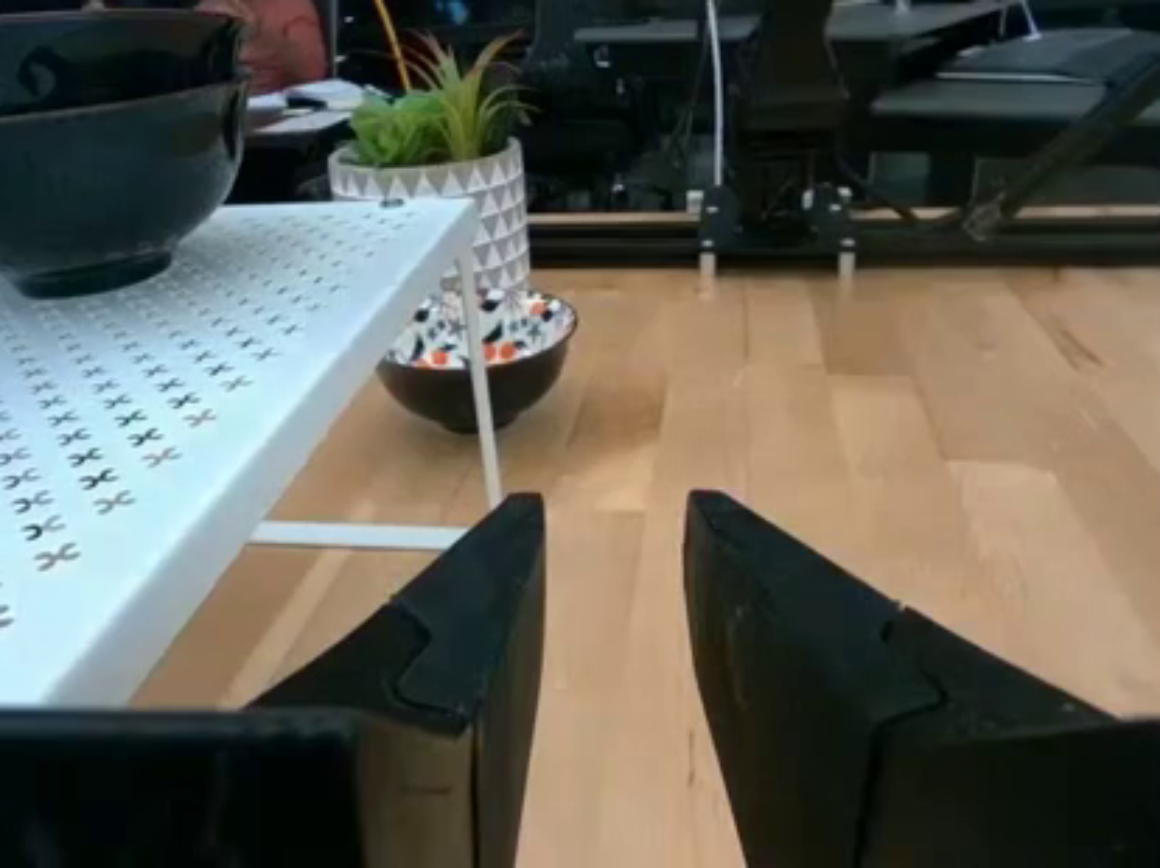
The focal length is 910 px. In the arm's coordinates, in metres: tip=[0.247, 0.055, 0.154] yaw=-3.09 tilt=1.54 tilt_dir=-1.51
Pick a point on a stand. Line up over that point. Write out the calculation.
Stand: pixel (26, 505)
Where the gripper would land: below the image
Offset right in the image ≈ -0.101 m
Offset up in the image ≈ 0.042 m
Image right, in the arm's axes = (cos(yaw), sin(yaw)) = (cos(-3.09), sin(-3.09)) = (-0.999, -0.052)
Image up, in the arm's axes = (-sin(yaw), cos(yaw)) = (0.052, -0.999)
Move = offset right × image right + offset up × image up = -0.101 × (-0.999, -0.052) + 0.042 × (0.052, -0.999) = (0.103, -0.037) m
New position = tip + move = (0.247, 0.055) + (0.103, -0.037) = (0.350, 0.018) m
Length of the move = √(0.103² + (-0.037)²) = 0.109 m
Already lined up (within 0.02 m)? 0.109 ≥ 0.02, so no
